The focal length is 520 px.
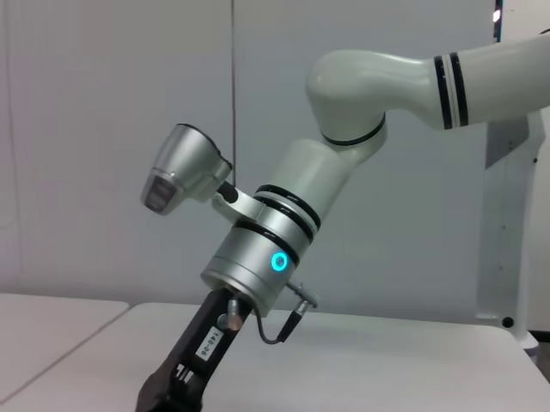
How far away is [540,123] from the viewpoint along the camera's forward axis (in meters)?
1.722

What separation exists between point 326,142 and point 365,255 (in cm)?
38.2

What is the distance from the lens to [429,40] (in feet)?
2.535

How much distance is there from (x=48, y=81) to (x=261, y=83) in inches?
13.80

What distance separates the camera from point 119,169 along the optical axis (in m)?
0.871

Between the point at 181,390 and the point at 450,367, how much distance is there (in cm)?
38.7

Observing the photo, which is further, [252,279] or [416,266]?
[416,266]

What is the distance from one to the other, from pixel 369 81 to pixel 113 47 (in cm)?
54.5

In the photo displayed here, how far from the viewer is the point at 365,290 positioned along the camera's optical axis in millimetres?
838

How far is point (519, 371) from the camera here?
0.626m

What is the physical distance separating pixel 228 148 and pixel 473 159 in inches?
14.76

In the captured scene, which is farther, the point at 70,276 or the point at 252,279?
the point at 70,276

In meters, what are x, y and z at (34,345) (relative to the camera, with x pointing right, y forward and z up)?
(-0.308, 0.694, -0.180)

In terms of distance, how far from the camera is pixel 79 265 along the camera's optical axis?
0.905 meters

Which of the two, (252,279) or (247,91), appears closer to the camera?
(252,279)

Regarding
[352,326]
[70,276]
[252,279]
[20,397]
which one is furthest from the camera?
[70,276]

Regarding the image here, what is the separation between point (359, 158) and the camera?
0.488 m

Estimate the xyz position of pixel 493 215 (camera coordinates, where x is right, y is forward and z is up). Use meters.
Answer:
(0.758, 1.782, -0.020)

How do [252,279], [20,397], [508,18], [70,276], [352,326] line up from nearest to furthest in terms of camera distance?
[252,279] → [20,397] → [352,326] → [70,276] → [508,18]

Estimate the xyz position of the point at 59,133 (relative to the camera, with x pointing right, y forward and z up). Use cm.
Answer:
(-34.6, 87.4, 12.6)

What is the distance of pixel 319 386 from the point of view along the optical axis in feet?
1.934

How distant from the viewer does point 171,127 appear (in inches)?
33.40

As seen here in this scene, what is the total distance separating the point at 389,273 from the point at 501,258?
1.163 metres
